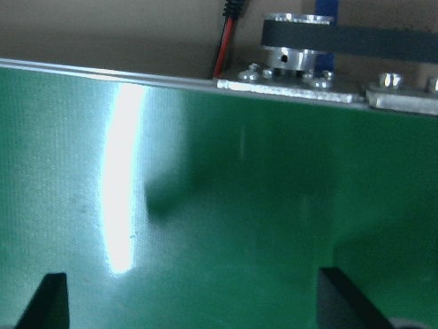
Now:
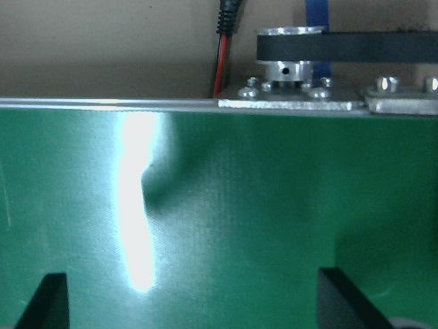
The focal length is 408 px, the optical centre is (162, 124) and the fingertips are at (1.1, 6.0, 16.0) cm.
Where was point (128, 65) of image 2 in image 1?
[129, 39]
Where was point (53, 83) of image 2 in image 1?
[51, 51]
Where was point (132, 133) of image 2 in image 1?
[127, 106]
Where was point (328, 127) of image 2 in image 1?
[325, 118]
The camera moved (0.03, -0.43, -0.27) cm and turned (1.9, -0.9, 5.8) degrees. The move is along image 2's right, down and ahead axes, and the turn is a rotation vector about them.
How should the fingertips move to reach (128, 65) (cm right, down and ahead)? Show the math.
Same point in image 1: (129, 39)
Lens distortion: small
Without the rotation = (129, 39) rotated by (-1.9, 0.9, -5.8) degrees = (128, 57)
Shift in y = 57 − 65 = -8 px, too small to triangulate
Depth by eye ≈ 23.2 cm
Right of the camera = (x − centre x) × depth / focal length = (128 − 162) × 23.2 / 408 = -1.9 cm
Down from the camera = (y − centre y) × depth / focal length = (65 − 124) × 23.2 / 408 = -3.4 cm
Offset = (right, down, depth) − fingertips = (-1.9, -3.4, 23.2) − (1.1, 6.0, 16.0) = (-3.0, -9.4, 7.2) cm
Between the fingers? no
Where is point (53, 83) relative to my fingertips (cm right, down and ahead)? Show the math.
Same point in image 1: (51, 51)
Lens distortion: small
Without the rotation = (51, 51) rotated by (-1.9, 0.9, -5.8) degrees = (52, 76)
Shift in y = 76 − 83 = -7 px, too small to triangulate
Depth by eye ≈ 25.0 cm
Right of the camera = (x − centre x) × depth / focal length = (53 − 162) × 25.0 / 408 = -6.7 cm
Down from the camera = (y − centre y) × depth / focal length = (83 − 124) × 25.0 / 408 = -2.5 cm
Offset = (right, down, depth) − fingertips = (-6.7, -2.5, 25.0) − (1.1, 6.0, 16.0) = (-7.8, -8.5, 9.0) cm
Between the fingers? no
